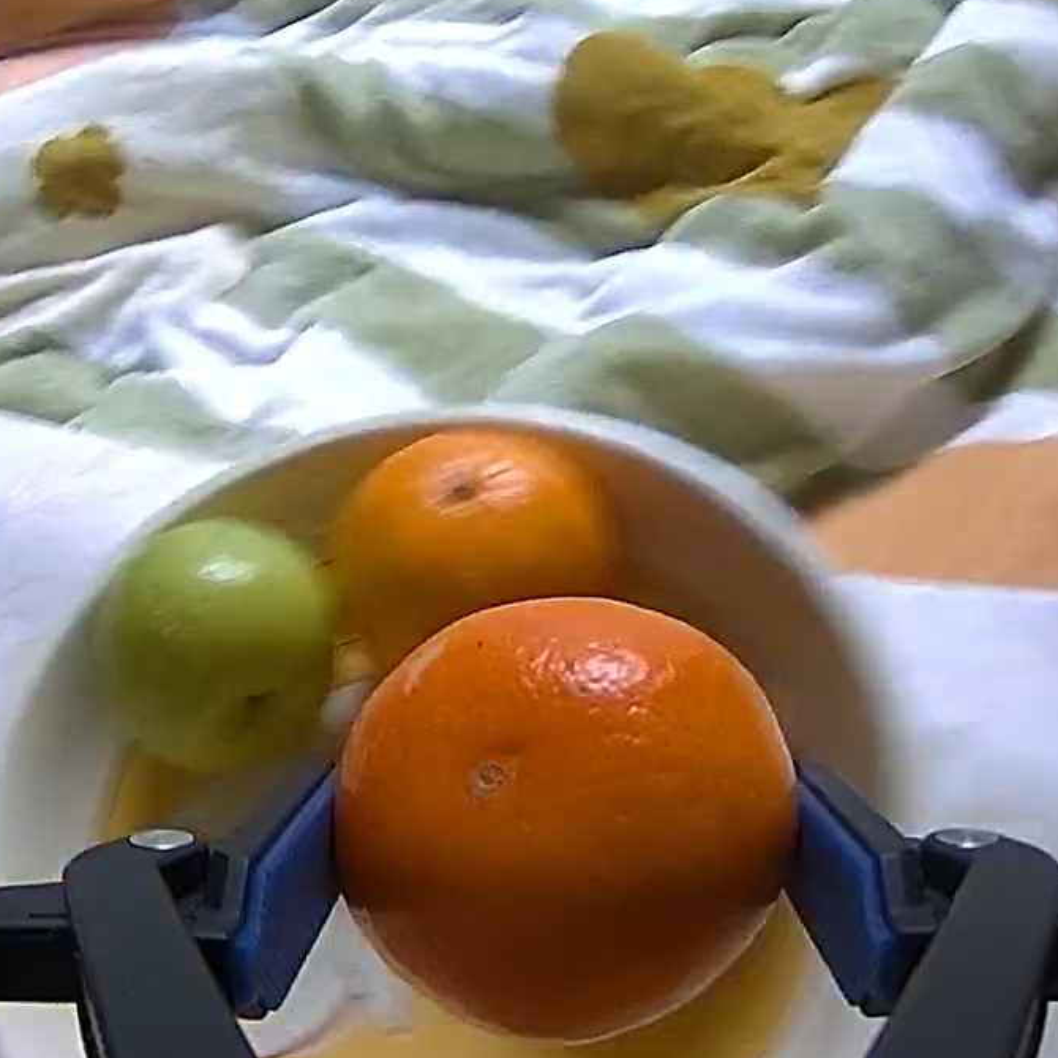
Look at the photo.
### For this image, determine the depth of the green apple at (218, 627). Reply in plain English.
From the lens, the green apple at (218, 627) is about 22.4 cm away.

### Quick check: how far is the green apple at (218, 627) from the orange at (569, 785)? Reply in plain English.
In the real scene, the green apple at (218, 627) and the orange at (569, 785) are separated by 12.9 cm, point to point.

### Would the orange at (569, 785) go between two walls 2 cm apart? Yes or no?
no

### How far away does the orange at (569, 785) sit from the point where this was shot? Reply in plain English.
Measured from the camera, the orange at (569, 785) is 11.3 cm away.

